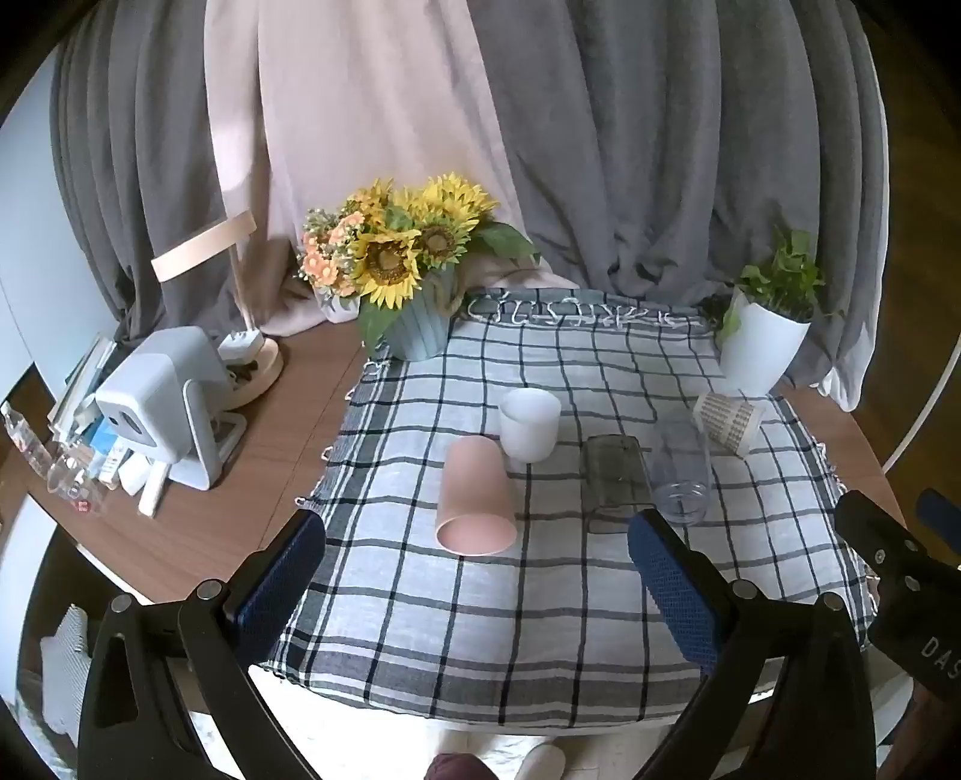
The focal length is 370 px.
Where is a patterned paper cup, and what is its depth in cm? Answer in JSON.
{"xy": [728, 420], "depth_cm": 38.2}
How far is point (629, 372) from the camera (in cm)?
52.9
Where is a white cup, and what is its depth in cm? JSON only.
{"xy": [530, 423], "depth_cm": 37.1}
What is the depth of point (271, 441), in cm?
46.8
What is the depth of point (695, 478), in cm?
38.2
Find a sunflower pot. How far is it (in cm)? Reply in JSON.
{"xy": [415, 327], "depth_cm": 52.5}
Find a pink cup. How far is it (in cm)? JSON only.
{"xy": [475, 495], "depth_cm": 31.4}
